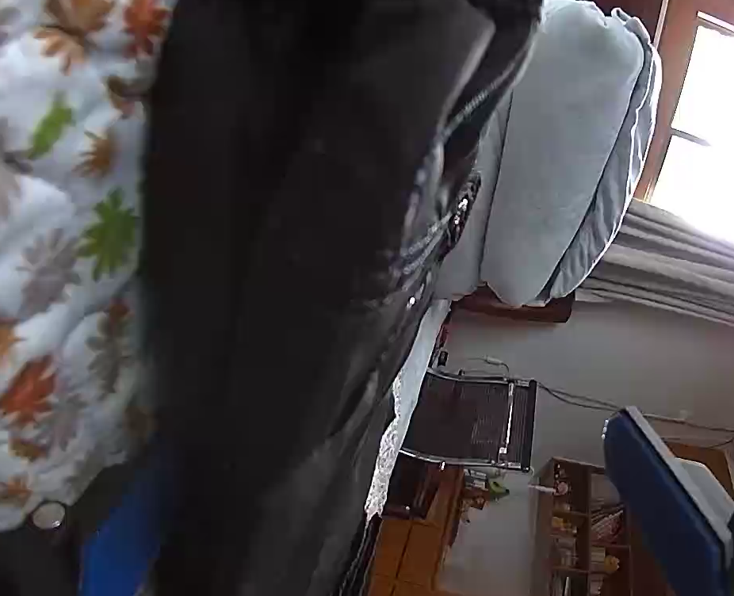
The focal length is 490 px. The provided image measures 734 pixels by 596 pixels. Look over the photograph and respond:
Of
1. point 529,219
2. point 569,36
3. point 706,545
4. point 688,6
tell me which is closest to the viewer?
point 706,545

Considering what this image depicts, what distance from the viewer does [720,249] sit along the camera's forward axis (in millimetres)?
1759

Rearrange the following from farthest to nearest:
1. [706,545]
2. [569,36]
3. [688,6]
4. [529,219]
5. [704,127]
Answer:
[704,127] → [688,6] → [529,219] → [569,36] → [706,545]

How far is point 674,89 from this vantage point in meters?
1.608

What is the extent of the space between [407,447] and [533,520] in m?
1.660

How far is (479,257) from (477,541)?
2343 millimetres

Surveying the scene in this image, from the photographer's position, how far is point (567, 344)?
243.9 centimetres

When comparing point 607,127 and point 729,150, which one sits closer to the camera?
point 607,127

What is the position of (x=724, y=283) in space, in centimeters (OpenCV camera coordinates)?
(162.8, -5.5, 180.2)

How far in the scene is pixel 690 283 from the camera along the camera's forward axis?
1.889 metres

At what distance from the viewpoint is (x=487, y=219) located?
1005 millimetres

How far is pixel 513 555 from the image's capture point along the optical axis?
2.636m

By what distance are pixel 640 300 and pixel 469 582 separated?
1.874 meters

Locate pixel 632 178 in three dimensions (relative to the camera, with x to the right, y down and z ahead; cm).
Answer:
(61.7, -27.8, 100.1)

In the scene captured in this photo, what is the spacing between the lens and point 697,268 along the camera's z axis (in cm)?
183.4

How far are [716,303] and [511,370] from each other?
1.183 m

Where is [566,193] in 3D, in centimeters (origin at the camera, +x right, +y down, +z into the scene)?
(40.8, -21.4, 93.2)

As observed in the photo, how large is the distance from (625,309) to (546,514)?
151.0 cm

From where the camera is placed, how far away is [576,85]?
2.560ft

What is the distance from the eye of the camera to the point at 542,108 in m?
0.831

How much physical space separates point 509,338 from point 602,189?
5.253 ft

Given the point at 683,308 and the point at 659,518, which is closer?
the point at 659,518

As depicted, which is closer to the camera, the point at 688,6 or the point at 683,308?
the point at 688,6
